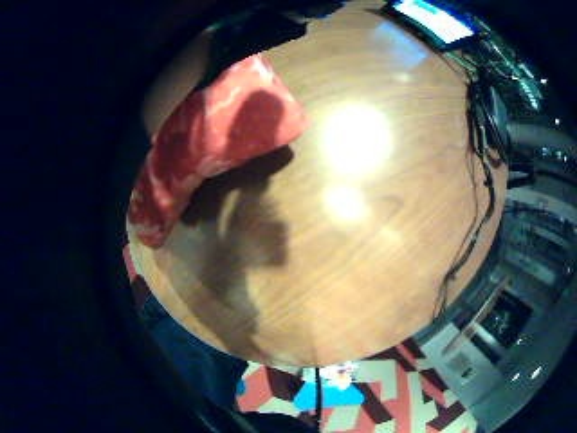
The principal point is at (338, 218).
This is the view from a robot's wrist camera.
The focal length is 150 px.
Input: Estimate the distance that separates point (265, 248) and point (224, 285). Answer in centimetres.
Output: About 6.1cm
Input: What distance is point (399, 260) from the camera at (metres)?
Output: About 0.130m
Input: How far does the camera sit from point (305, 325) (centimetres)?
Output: About 12.3cm
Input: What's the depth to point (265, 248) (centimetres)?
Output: About 9.9cm
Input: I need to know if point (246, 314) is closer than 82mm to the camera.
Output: No
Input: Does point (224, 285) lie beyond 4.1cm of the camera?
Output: Yes
